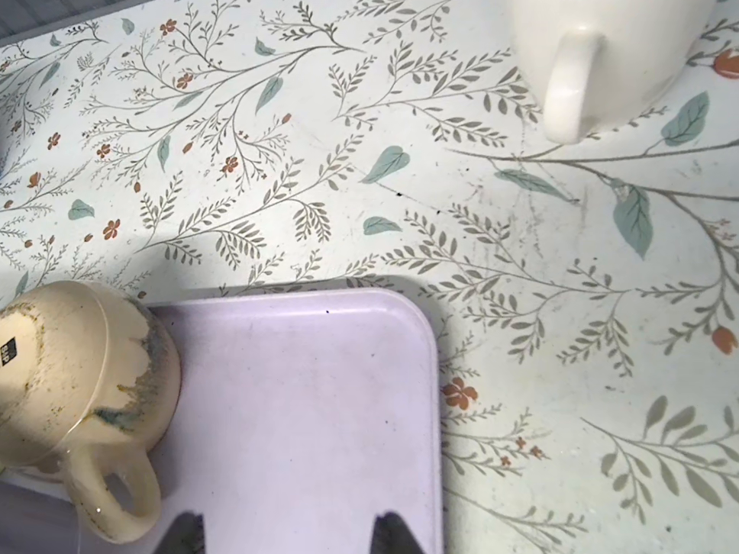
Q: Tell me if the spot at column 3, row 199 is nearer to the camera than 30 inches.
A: yes
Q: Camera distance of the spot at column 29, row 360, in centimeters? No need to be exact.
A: 23 centimeters or so.
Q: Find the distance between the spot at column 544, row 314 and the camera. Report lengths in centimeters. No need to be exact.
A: I'd estimate 26 centimeters.
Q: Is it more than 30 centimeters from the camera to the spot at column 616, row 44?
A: no
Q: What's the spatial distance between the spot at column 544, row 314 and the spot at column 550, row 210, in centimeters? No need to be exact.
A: They're about 5 centimeters apart.
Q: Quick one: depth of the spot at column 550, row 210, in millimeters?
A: 277 millimeters.
